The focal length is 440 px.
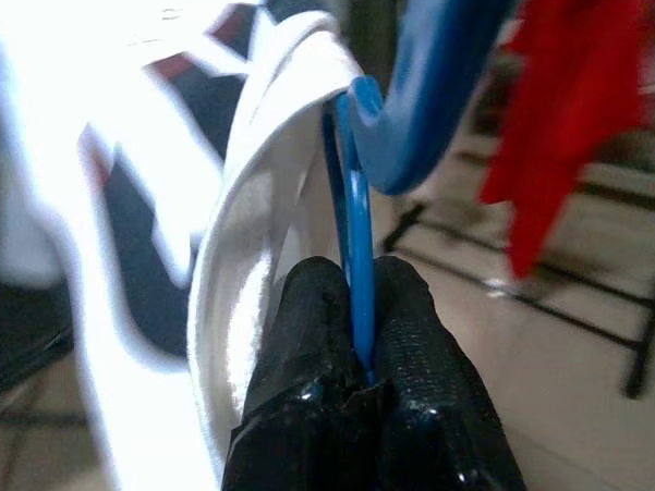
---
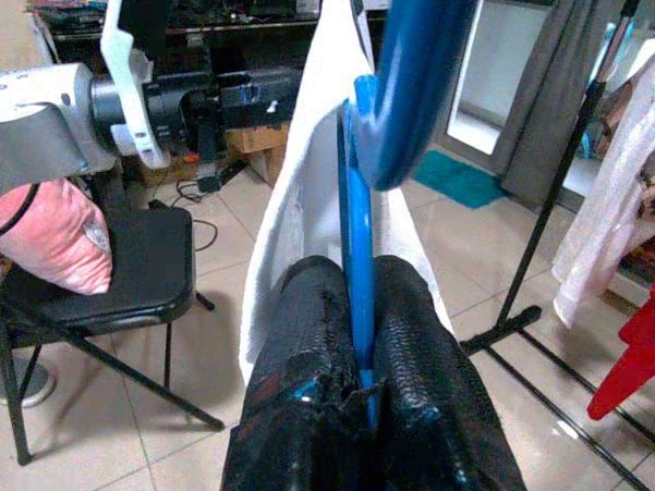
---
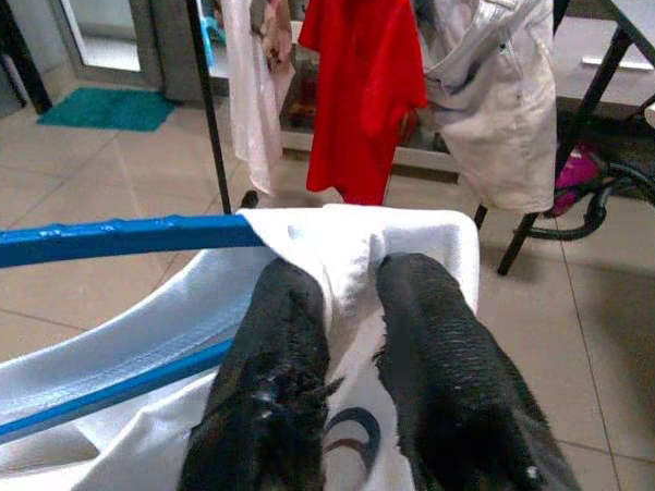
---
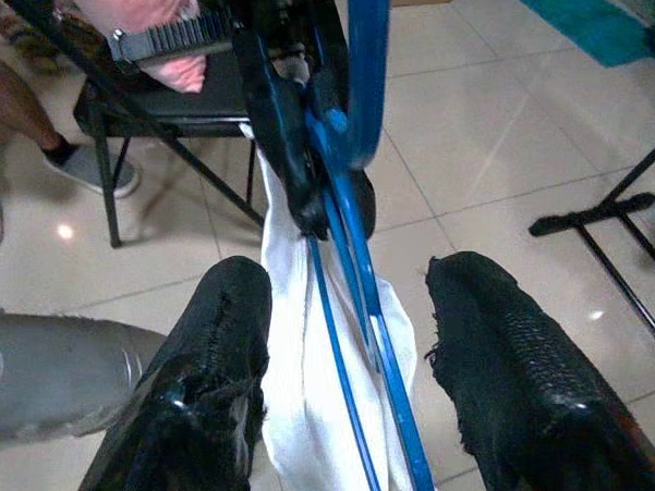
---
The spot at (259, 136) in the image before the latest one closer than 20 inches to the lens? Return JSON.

{"answer": false}

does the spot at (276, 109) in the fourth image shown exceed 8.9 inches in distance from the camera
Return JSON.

{"answer": false}

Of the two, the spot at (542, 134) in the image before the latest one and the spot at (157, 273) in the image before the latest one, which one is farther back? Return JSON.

{"answer": "spot at (157, 273) in the image before the latest one"}

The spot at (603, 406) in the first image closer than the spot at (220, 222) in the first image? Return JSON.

{"answer": false}

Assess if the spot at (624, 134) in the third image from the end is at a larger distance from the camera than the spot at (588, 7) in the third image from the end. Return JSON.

{"answer": false}

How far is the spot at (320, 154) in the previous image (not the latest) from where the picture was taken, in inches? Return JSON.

{"answer_in": 39.0}

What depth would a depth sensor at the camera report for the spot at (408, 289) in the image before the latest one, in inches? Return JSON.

{"answer_in": 3.0}

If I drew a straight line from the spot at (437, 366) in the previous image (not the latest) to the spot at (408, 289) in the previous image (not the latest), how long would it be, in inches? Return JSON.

{"answer_in": 0.7}

